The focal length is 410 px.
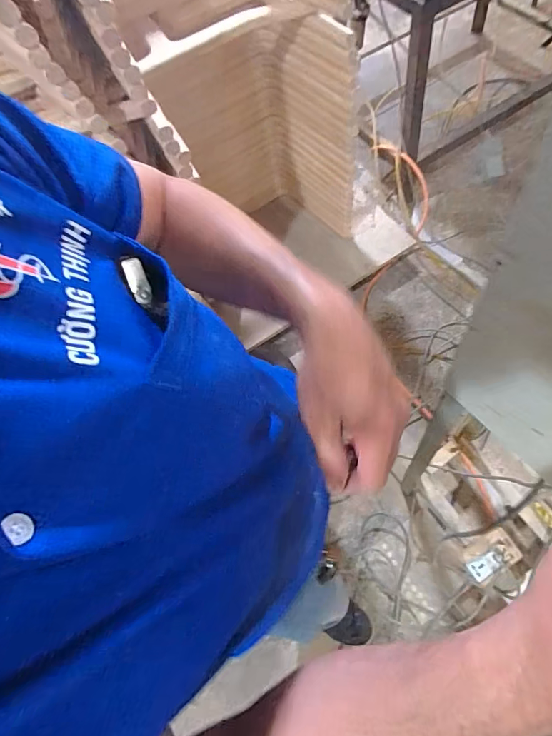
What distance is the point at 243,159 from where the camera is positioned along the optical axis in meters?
1.606

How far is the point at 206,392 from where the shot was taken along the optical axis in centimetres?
23.6

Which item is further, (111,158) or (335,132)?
(335,132)

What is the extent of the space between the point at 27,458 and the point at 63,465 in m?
0.013

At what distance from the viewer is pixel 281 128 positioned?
4.664 feet

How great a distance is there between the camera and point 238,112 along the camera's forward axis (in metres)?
1.430

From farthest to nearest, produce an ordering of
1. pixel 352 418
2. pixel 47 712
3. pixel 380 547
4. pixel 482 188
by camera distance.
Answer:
pixel 482 188 > pixel 380 547 > pixel 352 418 > pixel 47 712

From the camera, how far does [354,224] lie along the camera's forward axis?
1.539m

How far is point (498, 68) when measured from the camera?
189.0cm

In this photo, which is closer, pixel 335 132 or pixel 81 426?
pixel 81 426

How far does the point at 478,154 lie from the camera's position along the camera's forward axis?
166.8cm

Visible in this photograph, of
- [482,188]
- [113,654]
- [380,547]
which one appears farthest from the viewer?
[482,188]

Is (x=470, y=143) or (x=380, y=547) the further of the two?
(x=470, y=143)

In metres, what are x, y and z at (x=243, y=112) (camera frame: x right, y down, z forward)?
(-0.092, -0.895, 1.433)

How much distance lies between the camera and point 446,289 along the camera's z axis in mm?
1535

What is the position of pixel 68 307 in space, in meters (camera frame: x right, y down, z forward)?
(-0.091, -0.029, 0.204)

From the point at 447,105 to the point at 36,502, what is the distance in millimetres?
2547

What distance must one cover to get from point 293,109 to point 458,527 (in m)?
1.388

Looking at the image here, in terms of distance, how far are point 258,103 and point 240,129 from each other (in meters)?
0.133

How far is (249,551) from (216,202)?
28.9cm

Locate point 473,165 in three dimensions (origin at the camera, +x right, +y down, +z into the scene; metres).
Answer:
(0.901, -0.916, 1.704)

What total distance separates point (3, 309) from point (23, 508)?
82 mm

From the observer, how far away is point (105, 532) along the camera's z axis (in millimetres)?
193
